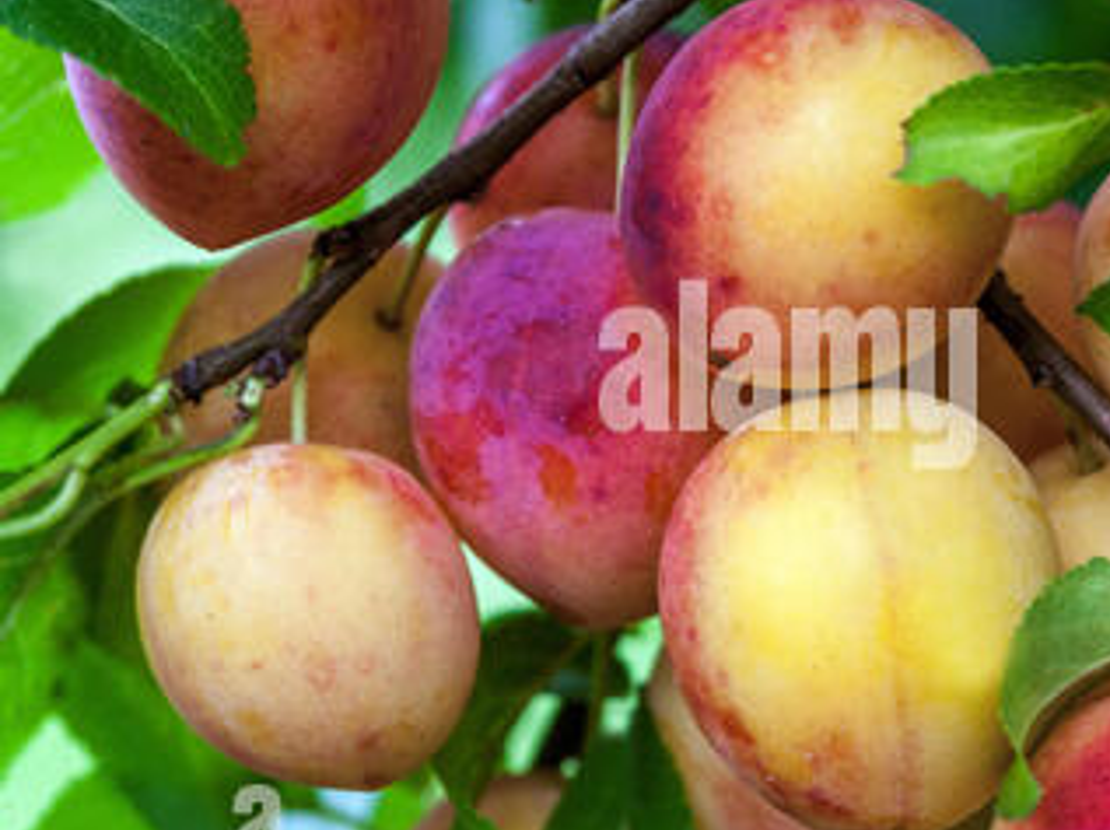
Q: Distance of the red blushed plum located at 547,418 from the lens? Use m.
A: 0.34
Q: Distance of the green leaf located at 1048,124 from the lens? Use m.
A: 0.29
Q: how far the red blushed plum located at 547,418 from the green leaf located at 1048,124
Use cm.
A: 8
